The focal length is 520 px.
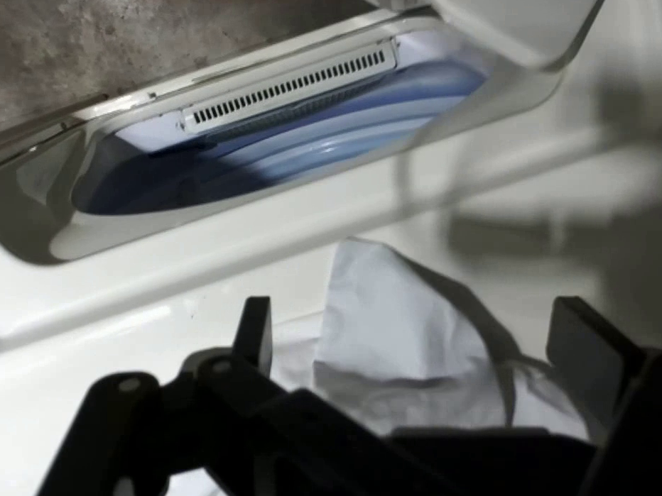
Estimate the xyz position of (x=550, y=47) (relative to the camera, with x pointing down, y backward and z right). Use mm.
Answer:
(-135, -356, 147)

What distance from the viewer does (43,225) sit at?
1.464 feet

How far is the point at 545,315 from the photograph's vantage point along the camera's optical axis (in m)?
0.39

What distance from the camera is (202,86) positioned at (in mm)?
799

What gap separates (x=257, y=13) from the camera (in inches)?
49.12

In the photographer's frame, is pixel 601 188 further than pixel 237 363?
Yes

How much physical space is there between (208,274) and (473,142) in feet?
0.73

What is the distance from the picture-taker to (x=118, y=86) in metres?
1.26

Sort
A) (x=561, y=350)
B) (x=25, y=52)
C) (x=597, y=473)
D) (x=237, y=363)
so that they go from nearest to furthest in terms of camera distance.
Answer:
(x=597, y=473)
(x=237, y=363)
(x=561, y=350)
(x=25, y=52)

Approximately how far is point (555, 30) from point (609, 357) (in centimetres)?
29.7

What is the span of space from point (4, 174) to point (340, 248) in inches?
13.45

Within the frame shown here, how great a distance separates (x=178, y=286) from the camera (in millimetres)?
364

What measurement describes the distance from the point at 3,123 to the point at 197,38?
523 millimetres

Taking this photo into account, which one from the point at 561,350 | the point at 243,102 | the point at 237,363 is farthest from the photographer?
the point at 243,102

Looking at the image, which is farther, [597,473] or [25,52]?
[25,52]

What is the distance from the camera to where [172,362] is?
0.38 meters

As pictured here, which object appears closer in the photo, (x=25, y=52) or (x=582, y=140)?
(x=582, y=140)

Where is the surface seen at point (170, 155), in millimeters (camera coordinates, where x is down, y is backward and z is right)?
(-157, -879, -273)

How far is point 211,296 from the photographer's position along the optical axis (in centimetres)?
36.3

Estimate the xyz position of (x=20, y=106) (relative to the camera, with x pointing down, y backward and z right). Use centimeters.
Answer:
(-34.7, -125.4, -75.9)

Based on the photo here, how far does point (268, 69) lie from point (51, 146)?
33.3 cm

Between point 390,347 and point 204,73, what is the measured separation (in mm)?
641

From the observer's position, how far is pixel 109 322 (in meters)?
0.36
